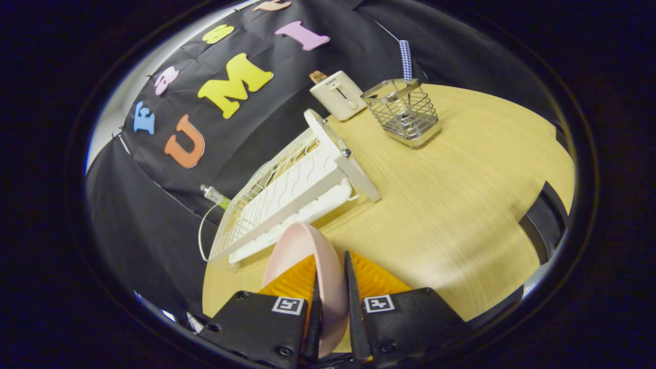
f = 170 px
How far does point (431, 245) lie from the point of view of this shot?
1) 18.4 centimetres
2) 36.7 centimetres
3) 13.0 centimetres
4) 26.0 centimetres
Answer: 3) 13.0 centimetres
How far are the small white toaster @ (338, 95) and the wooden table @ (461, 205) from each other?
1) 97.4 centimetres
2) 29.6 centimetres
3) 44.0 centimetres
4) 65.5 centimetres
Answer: 3) 44.0 centimetres
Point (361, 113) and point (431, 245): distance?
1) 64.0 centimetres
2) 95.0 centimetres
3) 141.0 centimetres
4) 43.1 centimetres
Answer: 4) 43.1 centimetres
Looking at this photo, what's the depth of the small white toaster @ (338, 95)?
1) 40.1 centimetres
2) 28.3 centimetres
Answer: 1) 40.1 centimetres
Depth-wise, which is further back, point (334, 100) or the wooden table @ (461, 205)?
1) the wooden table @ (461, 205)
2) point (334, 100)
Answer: 2) point (334, 100)
